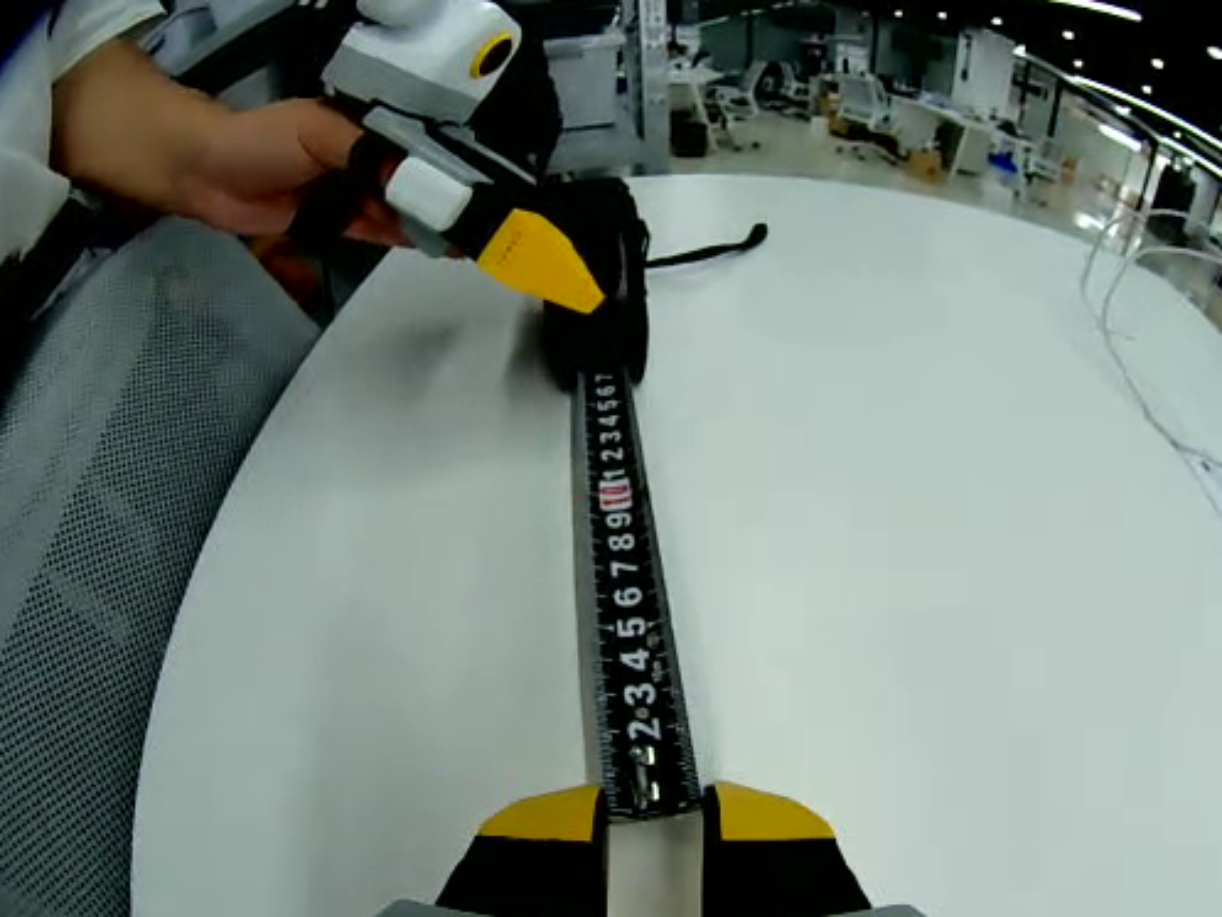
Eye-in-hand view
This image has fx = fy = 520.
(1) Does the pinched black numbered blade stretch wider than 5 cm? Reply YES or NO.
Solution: NO
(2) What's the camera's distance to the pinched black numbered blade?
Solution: 13.5 cm
